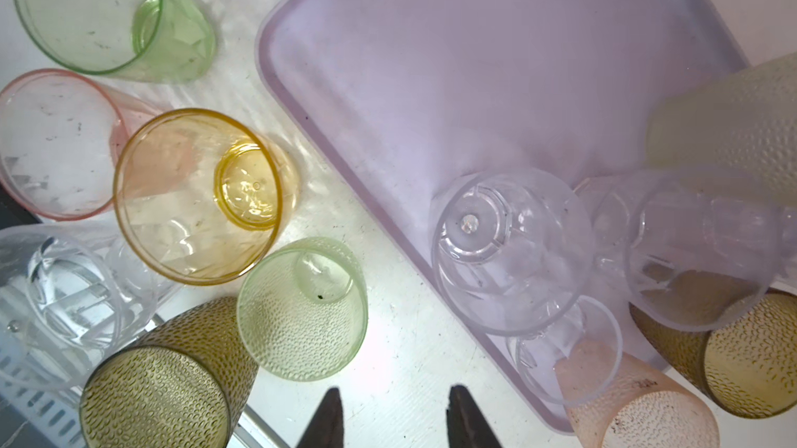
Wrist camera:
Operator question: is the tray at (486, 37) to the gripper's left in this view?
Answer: no
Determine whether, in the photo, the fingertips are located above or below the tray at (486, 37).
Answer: below
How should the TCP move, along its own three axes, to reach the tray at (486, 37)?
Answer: right: 0.063 m / up: 0.076 m / forward: 0.215 m
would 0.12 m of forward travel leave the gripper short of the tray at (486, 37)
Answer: yes
